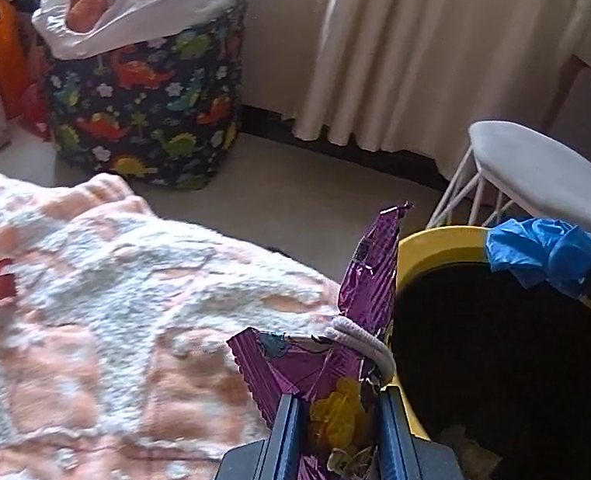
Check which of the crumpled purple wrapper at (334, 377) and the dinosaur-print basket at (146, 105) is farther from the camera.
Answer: The dinosaur-print basket
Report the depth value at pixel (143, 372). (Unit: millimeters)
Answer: 216 mm
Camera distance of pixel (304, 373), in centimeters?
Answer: 11.3 cm
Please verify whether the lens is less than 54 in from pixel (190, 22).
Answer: Yes
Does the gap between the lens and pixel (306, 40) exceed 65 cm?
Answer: Yes
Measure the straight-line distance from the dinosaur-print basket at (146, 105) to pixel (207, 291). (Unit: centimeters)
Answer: 86.5 cm
